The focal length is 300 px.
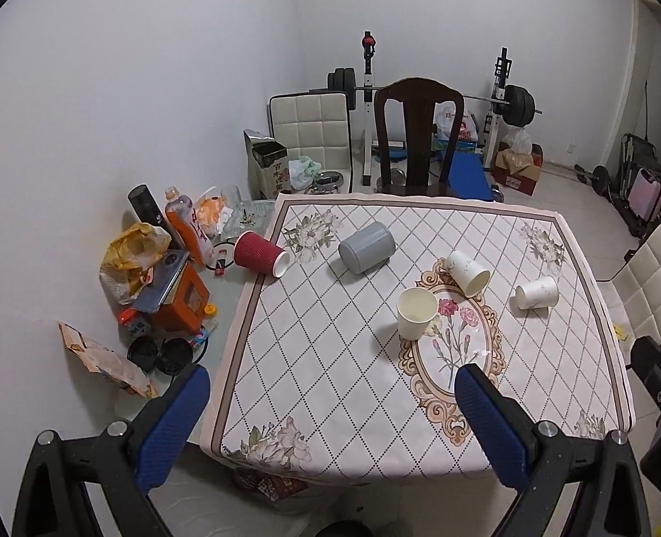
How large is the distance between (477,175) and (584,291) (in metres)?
1.408

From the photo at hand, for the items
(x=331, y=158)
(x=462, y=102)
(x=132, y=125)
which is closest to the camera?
(x=132, y=125)

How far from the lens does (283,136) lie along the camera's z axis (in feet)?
4.702

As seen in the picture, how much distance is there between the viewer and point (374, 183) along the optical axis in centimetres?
210.3

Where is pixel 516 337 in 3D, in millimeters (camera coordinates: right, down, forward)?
(384, 138, 514)

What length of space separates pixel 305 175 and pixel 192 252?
830 mm

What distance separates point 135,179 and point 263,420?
59.9 centimetres

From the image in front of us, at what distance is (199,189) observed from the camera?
2.841 feet

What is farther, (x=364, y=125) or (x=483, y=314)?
(x=364, y=125)

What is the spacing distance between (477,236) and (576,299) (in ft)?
1.037

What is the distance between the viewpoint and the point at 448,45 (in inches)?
64.62

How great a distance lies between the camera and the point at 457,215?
2.489 feet

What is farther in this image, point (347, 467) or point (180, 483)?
point (180, 483)

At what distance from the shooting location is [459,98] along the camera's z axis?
1097 millimetres

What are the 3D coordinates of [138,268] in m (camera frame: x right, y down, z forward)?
(-0.403, -0.004, 0.533)

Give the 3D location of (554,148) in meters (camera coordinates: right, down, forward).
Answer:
(2.152, -1.179, 2.089)

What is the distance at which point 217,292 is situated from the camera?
66.2 centimetres

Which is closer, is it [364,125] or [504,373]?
[504,373]

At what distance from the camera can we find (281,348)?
55.2cm

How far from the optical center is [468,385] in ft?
0.315

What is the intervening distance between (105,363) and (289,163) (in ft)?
3.889

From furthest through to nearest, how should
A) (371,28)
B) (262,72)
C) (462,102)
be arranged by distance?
(371,28) > (262,72) > (462,102)

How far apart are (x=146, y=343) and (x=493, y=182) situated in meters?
2.441
